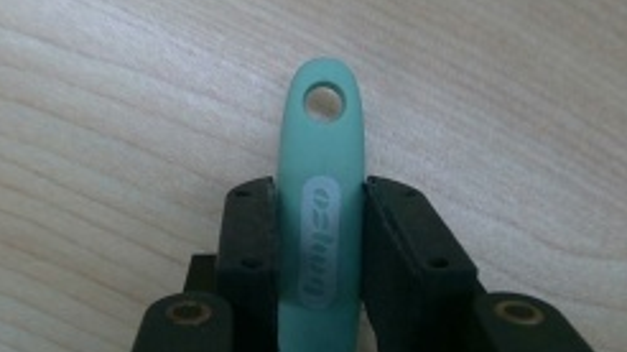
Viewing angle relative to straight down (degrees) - 5 deg
